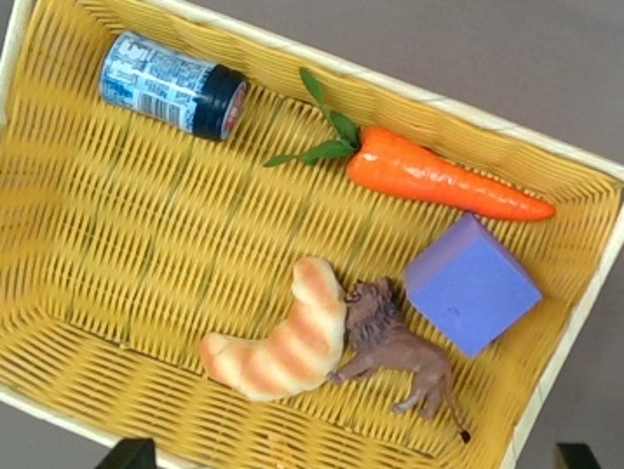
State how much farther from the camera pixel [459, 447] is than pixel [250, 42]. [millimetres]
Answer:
Approx. 89 mm.
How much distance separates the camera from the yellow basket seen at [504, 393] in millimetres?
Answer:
Approx. 457 mm.
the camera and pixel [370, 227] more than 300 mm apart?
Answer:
Yes.
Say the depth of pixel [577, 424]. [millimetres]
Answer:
Approx. 492 mm.
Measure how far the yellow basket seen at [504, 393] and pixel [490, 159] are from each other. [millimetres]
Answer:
Approx. 162 mm.
